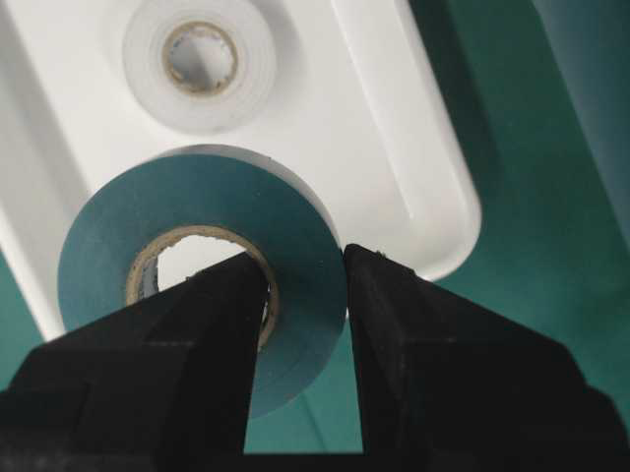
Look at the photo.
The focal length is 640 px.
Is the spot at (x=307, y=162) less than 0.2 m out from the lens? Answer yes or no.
no
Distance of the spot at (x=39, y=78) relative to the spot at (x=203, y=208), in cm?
about 23.7 cm
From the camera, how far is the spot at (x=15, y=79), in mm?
about 328 mm
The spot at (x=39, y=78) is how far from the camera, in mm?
about 330 mm
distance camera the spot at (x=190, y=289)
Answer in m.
about 0.119 m
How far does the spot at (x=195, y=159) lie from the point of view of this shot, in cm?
about 13.6 cm
